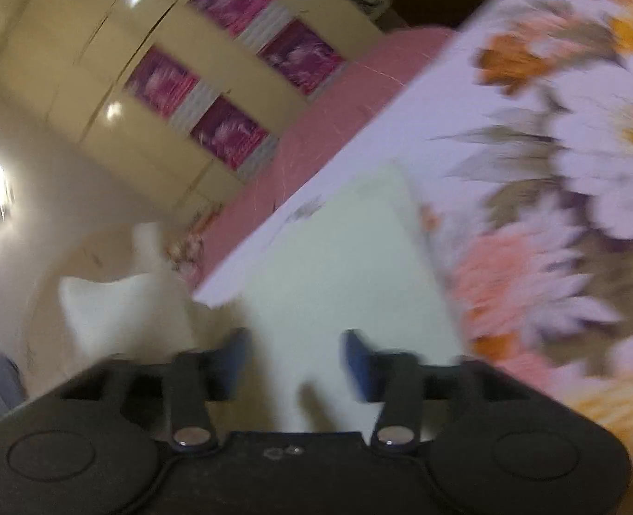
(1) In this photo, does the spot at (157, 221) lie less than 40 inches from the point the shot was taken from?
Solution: No
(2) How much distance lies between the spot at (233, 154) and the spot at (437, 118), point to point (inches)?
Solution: Approximately 91.7 inches.
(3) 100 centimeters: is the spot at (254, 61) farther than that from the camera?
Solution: Yes
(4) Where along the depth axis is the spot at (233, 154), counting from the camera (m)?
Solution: Roughly 2.378 meters from the viewpoint.
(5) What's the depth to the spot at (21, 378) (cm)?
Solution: 89.3 centimeters or so.
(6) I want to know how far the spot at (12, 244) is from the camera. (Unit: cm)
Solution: Close to 125.6 centimeters.
